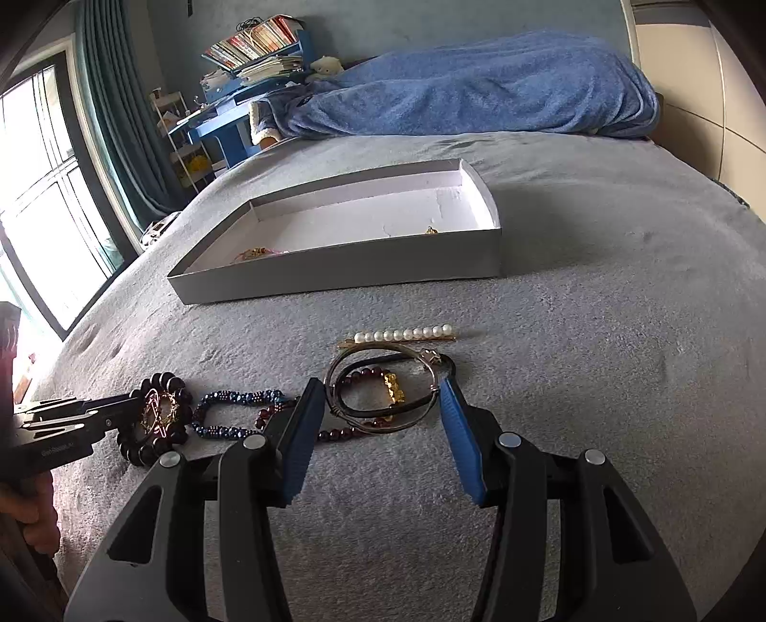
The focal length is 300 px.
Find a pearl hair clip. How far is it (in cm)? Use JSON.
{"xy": [432, 333], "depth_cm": 16.2}
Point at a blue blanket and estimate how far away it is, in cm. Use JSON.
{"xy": [461, 98], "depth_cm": 66.1}
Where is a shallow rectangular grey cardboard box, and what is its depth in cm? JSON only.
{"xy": [352, 206], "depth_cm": 33.4}
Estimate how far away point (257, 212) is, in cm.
37.3
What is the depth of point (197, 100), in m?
1.36
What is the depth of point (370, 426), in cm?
13.3
